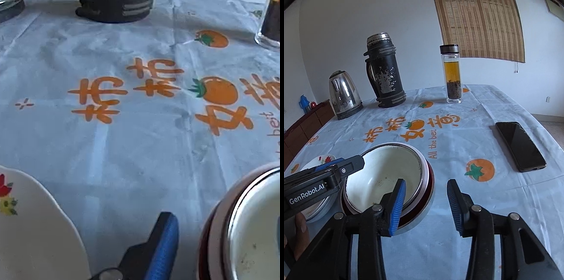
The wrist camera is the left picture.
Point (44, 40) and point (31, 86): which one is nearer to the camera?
Point (31, 86).
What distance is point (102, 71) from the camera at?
0.343 meters.
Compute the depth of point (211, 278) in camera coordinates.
0.110 meters.
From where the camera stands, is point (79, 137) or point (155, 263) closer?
Point (155, 263).
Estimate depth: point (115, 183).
0.228 meters.
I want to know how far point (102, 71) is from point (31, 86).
0.085 meters.
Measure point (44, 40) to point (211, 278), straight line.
0.398 meters.
